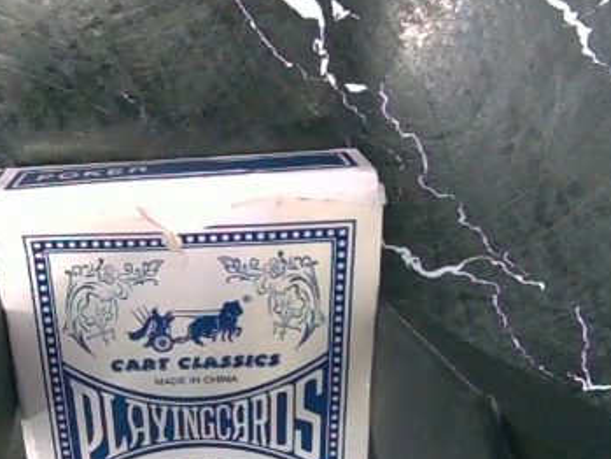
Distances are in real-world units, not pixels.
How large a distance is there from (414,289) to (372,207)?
39 mm

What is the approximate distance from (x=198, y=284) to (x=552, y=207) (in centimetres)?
7.2

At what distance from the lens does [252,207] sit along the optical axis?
11.8 cm

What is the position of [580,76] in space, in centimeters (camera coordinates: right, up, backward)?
(4.8, 2.7, -14.2)

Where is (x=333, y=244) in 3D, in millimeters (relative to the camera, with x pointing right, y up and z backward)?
(4, -2, -122)

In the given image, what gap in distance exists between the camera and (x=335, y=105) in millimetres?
138

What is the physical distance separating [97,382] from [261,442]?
0.031 meters

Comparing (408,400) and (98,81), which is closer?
(408,400)

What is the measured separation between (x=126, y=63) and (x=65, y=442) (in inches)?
2.54

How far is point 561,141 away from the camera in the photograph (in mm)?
146

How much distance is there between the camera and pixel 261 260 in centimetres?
12.1

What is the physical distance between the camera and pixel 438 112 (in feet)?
0.464

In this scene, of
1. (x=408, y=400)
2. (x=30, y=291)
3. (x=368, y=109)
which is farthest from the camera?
(x=368, y=109)

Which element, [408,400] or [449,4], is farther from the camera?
[449,4]

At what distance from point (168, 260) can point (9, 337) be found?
30 millimetres

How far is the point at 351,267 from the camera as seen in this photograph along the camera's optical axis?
0.124 meters

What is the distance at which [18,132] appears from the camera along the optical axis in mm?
133

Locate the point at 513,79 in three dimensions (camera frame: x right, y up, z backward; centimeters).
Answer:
(3.7, 2.7, -14.1)

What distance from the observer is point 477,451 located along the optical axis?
0.240 ft

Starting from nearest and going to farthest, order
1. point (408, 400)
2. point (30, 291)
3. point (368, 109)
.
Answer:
1. point (408, 400)
2. point (30, 291)
3. point (368, 109)

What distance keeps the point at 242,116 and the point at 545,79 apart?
0.179 ft

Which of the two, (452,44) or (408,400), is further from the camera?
(452,44)

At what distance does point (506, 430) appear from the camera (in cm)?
8.3
